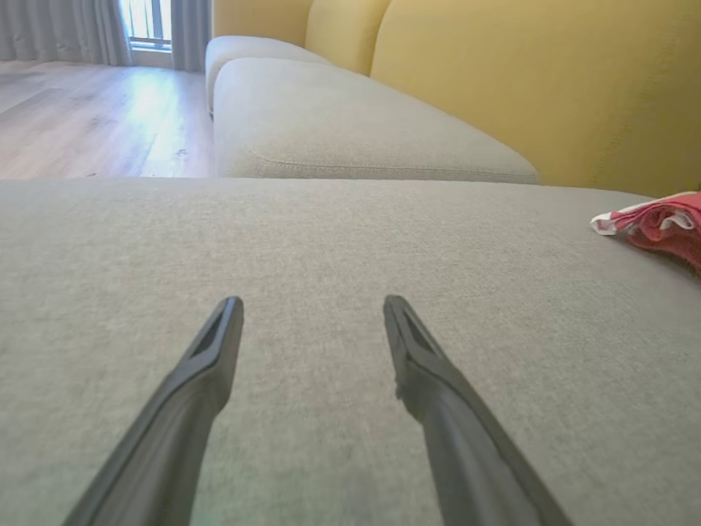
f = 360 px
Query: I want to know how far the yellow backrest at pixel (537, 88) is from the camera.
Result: Roughly 0.76 m
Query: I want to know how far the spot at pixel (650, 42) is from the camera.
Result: Roughly 0.58 m
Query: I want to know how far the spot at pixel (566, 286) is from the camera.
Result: Roughly 0.23 m
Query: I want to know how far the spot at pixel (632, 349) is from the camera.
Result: Roughly 0.20 m
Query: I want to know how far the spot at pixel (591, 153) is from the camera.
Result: Roughly 0.67 m
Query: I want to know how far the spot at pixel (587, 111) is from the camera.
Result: Roughly 0.67 m
